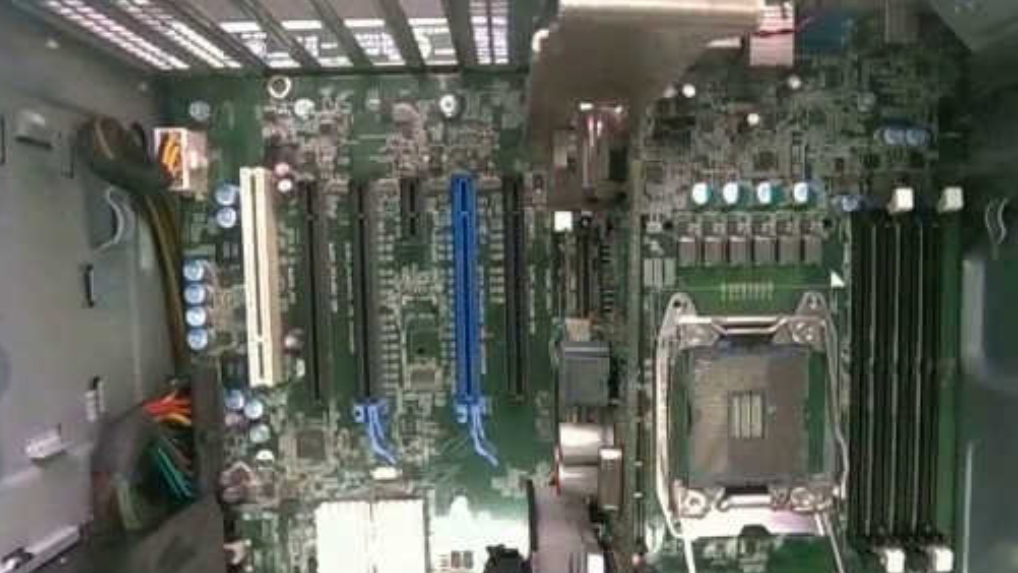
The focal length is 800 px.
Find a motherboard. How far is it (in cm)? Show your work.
Position in the image: (407, 313)
Endpoints: (189, 340), (955, 347)
Size in pixels = √((955 - 189)² + (347 - 340)²) = 766 px
Actual size ≈ 31.6 cm
Depth = focal length · actual size / size in pixels = 800 · 31.6 / 766 = 33.0 cm
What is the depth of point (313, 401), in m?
0.324
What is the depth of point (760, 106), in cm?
32.6
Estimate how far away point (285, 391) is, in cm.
32.9
